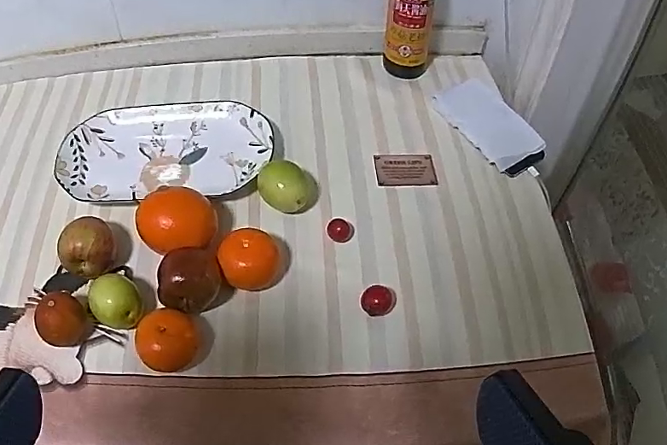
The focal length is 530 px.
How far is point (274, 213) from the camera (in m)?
0.60
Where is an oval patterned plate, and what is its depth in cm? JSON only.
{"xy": [211, 149], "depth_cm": 65.2}
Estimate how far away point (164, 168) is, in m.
0.64
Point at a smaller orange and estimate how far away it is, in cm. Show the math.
Location: (250, 256)
Edges: (217, 258), (280, 258)
Span in pixels = 280 - 217 = 63 px
Physical span: about 6.3 cm
Depth = focal length * physical span / span in pixels = 530 * 6.3 / 63 = 53.0 cm
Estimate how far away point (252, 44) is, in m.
0.74
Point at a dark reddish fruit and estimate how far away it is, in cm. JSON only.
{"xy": [378, 299], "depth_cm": 51.2}
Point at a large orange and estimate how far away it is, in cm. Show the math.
Location: (174, 218)
Edges: (135, 225), (214, 212)
Span in pixels = sqrt((214 - 135)^2 + (225 - 212)^2) = 80 px
Physical span: about 8.4 cm
Depth = focal length * physical span / span in pixels = 530 * 8.4 / 80 = 55.6 cm
